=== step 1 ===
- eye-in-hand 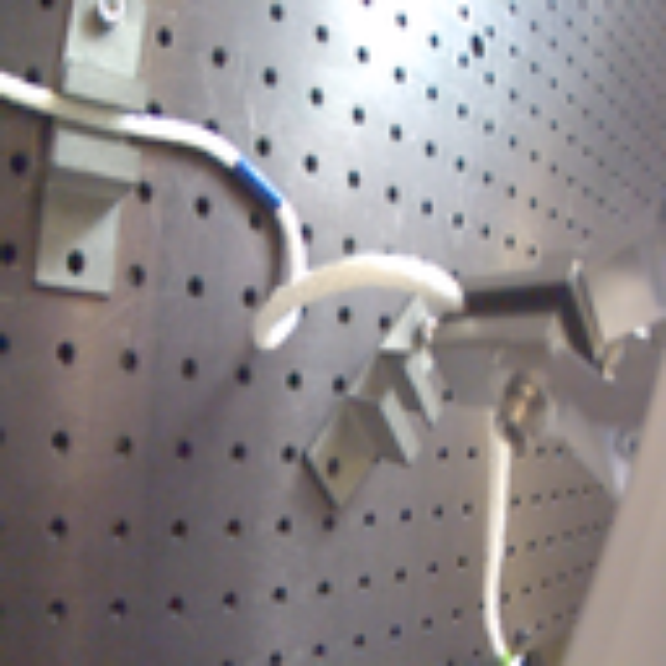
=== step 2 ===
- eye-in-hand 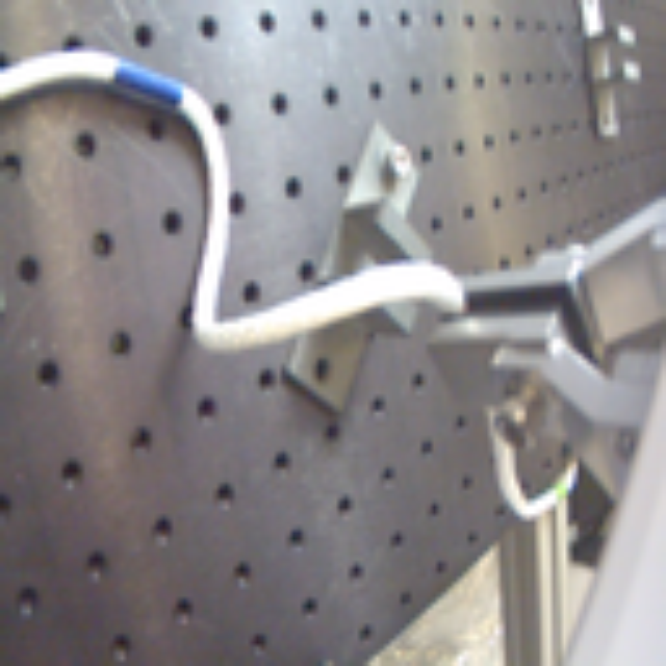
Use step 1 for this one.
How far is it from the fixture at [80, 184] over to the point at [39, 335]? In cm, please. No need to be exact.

4 centimetres

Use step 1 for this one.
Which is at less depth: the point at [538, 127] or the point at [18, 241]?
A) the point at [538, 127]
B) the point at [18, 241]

B

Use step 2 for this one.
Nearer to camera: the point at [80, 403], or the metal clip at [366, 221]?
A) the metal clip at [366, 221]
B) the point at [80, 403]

B

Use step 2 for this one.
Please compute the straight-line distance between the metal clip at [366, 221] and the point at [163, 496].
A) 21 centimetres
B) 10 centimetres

B

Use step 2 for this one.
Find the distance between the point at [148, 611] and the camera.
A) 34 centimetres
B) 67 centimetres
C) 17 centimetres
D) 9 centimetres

C

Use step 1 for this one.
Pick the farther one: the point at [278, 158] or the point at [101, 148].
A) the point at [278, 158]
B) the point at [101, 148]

A

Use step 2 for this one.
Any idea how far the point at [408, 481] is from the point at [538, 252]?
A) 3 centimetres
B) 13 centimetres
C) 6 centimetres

B

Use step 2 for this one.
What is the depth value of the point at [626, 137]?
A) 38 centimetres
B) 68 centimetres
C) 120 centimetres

A

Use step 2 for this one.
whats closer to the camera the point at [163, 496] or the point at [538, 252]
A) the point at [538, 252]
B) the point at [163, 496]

B

